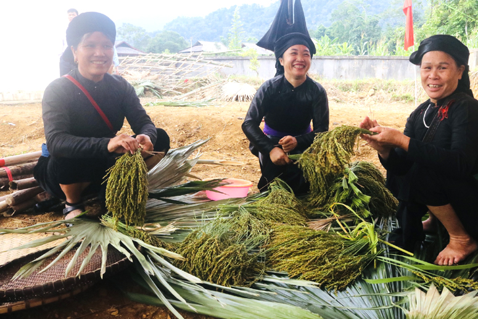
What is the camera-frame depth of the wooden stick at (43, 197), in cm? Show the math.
Edge pixels: (35, 200), (50, 194)
Physical size across the view ≈ 13.5 cm
Size in the image = √((50 − 35)² + (200 − 194)²) = 16 px
Focal length ≈ 370 px
Distance = focal length × physical size / size in the image = 370 × 13.5 / 16 = 312.2 cm
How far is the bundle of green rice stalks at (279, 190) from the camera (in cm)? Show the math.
Edge pixels: (261, 201), (299, 201)
Physical size across the view ≈ 28.0 cm
Size in the image = 299 − 261 = 38 px
Distance = focal length × physical size / size in the image = 370 × 28.0 / 38 = 272.6 cm
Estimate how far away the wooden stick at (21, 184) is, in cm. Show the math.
Edge pixels: (9, 187), (38, 182)
Physical size across the view ≈ 25.4 cm
Size in the image = √((38 − 9)² + (187 − 182)²) = 29 px
Distance = focal length × physical size / size in the image = 370 × 25.4 / 29 = 324.1 cm
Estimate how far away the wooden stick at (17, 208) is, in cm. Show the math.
Edge pixels: (3, 214), (36, 201)
Physical size across the view ≈ 29.6 cm
Size in the image = √((36 − 3)² + (214 − 201)²) = 35 px
Distance = focal length × physical size / size in the image = 370 × 29.6 / 35 = 312.9 cm
